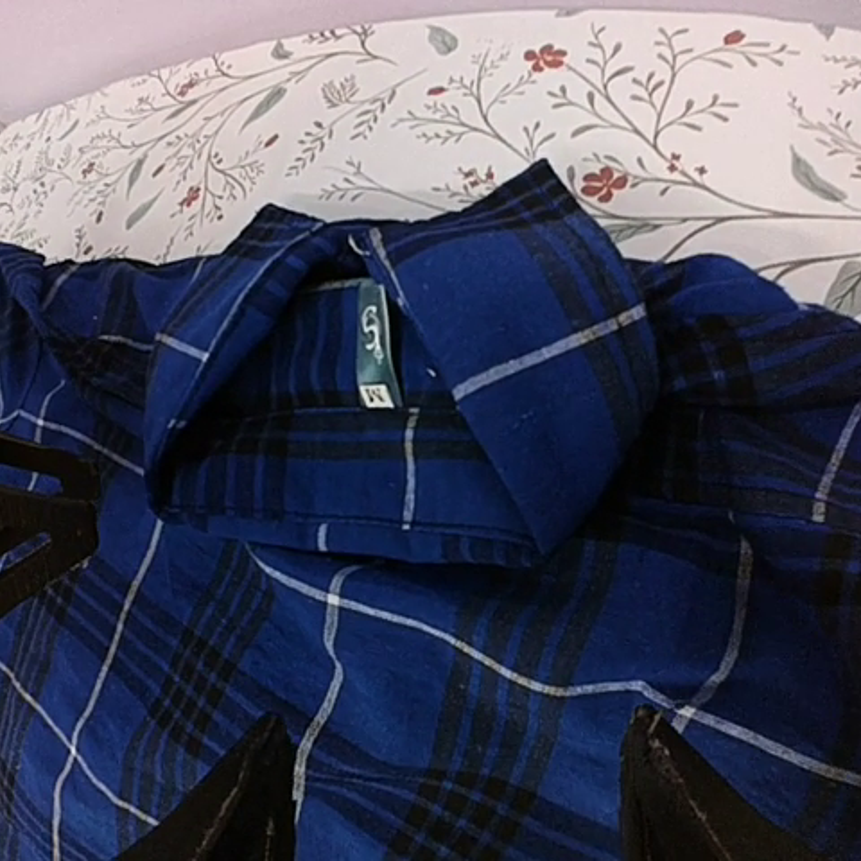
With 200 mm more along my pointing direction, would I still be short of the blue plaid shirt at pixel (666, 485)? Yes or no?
no
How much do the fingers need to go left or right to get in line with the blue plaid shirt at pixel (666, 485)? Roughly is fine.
I'd say 0.06 m to the right.
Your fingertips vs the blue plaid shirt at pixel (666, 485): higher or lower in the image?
The fingertips are lower in the image.
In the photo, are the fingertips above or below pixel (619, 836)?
In the photo, the fingertips are above pixel (619, 836).
